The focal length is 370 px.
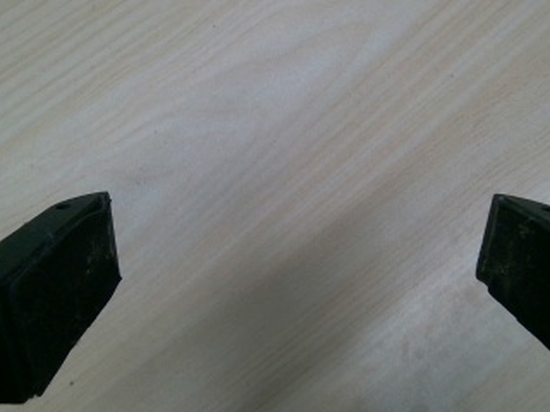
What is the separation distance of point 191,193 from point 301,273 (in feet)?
0.172

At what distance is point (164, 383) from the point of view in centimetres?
13.5

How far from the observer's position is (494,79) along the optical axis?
14.9 cm

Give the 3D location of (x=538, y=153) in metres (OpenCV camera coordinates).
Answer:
(0.102, -0.020, 0.144)

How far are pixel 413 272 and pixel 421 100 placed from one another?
0.222 ft

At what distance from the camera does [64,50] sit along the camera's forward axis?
156mm

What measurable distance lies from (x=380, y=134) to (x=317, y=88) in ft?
0.103

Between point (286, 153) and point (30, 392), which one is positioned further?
point (286, 153)

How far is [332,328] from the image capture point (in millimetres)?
137

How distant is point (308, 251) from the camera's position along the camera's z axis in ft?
0.462

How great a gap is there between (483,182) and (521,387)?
7.4 centimetres

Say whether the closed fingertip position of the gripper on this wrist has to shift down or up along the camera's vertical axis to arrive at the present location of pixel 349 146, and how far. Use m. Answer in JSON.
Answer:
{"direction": "up", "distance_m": 0.025}

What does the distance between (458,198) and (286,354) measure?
87 millimetres

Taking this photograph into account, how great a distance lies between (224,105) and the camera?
150 mm

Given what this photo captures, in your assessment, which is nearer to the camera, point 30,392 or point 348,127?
point 30,392

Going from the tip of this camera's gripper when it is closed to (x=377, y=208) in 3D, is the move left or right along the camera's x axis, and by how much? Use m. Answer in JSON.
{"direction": "right", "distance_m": 0.030}

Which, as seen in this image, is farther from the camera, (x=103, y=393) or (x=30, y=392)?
(x=103, y=393)

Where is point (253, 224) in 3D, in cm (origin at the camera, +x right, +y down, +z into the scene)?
(-0.8, 0.7, 14.3)

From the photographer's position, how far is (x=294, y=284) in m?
0.139

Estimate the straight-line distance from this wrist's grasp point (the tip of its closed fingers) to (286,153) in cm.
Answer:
4.2

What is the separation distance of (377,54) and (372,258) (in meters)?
0.083

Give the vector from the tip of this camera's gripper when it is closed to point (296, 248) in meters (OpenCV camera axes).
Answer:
(-0.001, 0.014, 0.030)

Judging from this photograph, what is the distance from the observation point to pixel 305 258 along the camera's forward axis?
14.1 cm

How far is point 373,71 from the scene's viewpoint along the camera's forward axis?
151 millimetres

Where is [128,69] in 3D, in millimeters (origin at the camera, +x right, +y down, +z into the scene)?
(-61, -57, 154)
